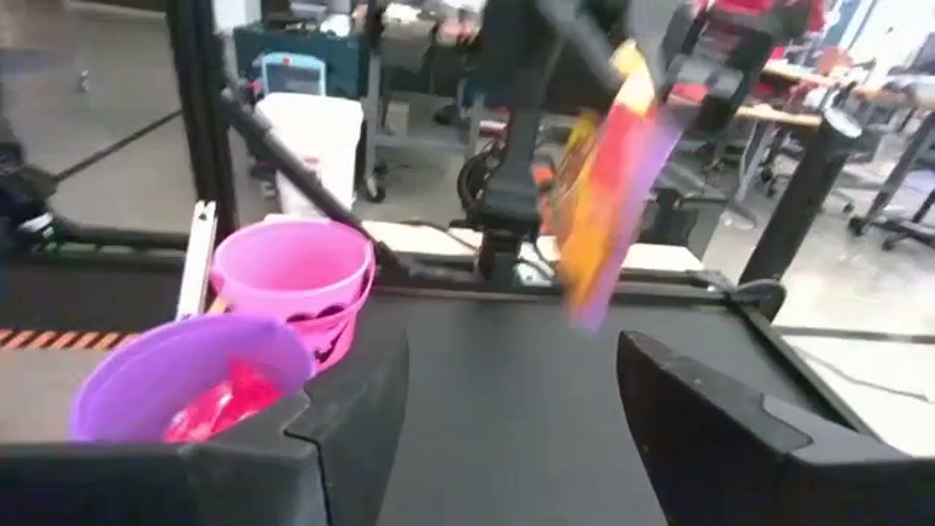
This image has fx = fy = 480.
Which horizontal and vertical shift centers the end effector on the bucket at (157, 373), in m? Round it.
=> left 0.25 m / down 0.15 m
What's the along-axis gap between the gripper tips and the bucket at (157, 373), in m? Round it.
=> 0.21 m
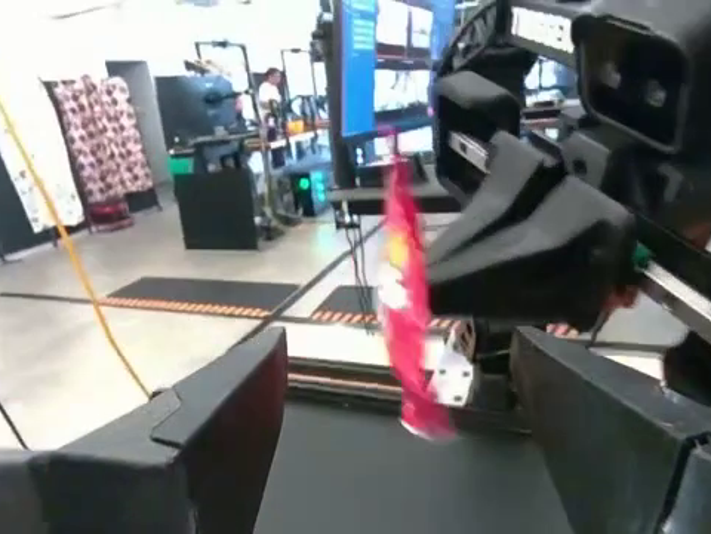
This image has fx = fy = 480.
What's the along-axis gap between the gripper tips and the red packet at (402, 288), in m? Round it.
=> 0.01 m
